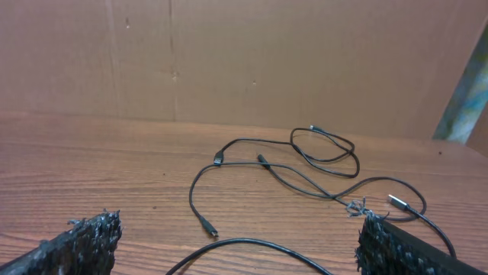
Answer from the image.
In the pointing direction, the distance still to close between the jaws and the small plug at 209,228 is 16.6 cm.
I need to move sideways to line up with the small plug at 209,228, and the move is 4.3 cm left.
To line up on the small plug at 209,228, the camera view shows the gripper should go down.
